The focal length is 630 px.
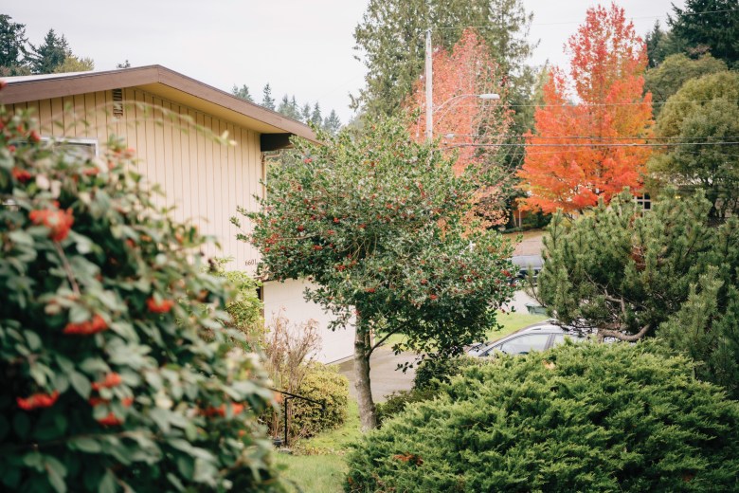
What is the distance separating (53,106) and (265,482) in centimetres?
926

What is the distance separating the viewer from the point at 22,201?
1985 mm

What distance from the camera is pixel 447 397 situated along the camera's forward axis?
723 centimetres

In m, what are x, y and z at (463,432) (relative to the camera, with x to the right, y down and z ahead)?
(0.94, 1.85, 6.22)

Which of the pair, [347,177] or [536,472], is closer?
[536,472]

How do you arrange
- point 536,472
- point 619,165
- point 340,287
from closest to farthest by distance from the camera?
point 536,472 → point 340,287 → point 619,165

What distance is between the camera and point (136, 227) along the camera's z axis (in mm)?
2234

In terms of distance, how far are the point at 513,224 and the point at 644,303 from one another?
3868 centimetres

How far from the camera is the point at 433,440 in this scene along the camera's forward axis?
645 centimetres

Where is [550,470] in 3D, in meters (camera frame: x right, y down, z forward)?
(1.69, 2.09, 5.83)

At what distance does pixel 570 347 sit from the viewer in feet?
27.0

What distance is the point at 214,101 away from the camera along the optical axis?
12.1 meters

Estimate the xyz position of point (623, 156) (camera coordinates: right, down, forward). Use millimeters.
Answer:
(10160, -3576, 24984)

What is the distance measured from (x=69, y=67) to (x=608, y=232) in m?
49.1

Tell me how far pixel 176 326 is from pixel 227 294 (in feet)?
0.74

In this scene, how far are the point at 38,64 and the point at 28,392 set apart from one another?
3127 inches

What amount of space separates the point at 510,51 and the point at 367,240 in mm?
34007

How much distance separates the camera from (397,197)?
9156mm

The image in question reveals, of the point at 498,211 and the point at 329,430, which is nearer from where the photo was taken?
the point at 329,430

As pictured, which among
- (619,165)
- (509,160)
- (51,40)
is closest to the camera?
(619,165)

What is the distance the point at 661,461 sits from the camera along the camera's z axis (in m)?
6.46

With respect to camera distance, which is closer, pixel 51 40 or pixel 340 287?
pixel 340 287

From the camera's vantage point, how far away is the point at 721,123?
26.0m
